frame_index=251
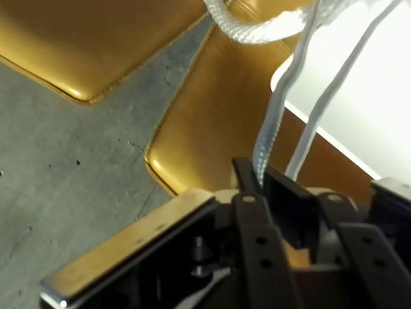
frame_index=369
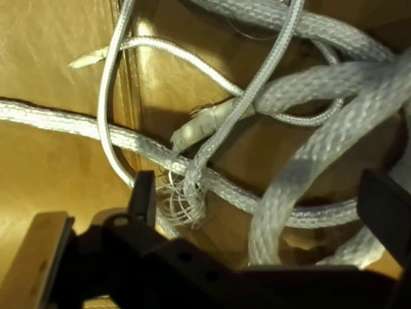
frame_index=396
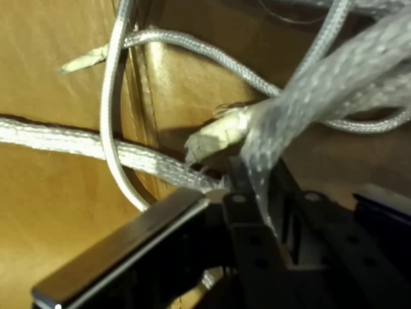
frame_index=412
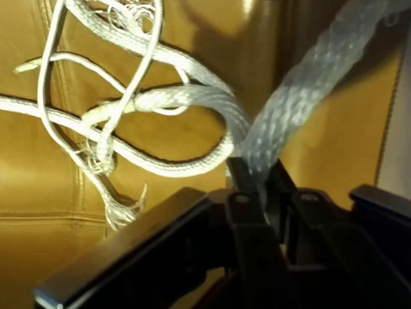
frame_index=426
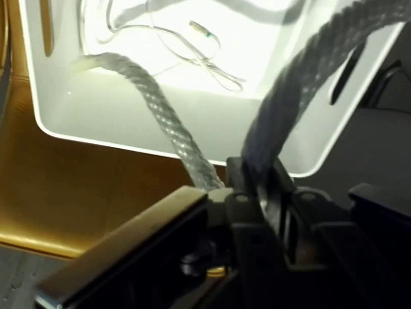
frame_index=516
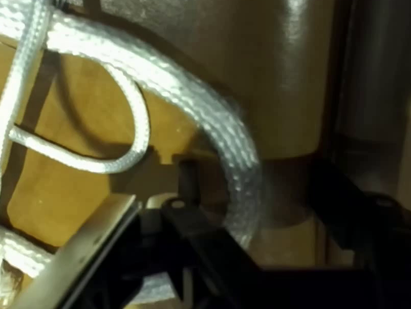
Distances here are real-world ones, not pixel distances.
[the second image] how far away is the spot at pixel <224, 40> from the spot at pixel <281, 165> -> Approx. 8.7 centimeters.
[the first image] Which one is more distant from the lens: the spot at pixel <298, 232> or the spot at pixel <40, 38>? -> The spot at pixel <40, 38>.
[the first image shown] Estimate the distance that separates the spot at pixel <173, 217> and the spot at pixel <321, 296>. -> Approx. 4.7 centimeters.
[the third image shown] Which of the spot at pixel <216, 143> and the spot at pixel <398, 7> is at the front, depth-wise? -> The spot at pixel <398, 7>.
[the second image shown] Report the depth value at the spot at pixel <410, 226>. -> Approx. 12.4 centimeters.
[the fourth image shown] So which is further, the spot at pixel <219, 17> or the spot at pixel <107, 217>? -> The spot at pixel <107, 217>.
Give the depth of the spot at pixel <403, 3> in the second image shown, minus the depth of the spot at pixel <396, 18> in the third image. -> 6.5 centimeters.
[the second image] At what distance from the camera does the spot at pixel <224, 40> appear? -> Approx. 22.5 centimeters.
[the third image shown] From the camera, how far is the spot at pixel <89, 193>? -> Approx. 21.4 centimeters.
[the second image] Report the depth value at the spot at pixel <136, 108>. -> Approx. 24.3 centimeters.
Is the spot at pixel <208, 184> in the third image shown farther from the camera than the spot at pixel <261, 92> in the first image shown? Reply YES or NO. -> NO.
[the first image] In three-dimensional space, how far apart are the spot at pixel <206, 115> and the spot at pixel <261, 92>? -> Approx. 9.1 centimeters.
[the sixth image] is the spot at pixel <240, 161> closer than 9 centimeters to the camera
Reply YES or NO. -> NO.
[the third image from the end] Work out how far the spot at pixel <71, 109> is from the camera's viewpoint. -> Approx. 36.9 centimeters.
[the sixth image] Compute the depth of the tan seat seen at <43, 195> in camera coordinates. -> Approx. 16.9 centimeters.
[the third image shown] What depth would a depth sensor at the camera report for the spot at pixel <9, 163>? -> Approx. 21.4 centimeters.
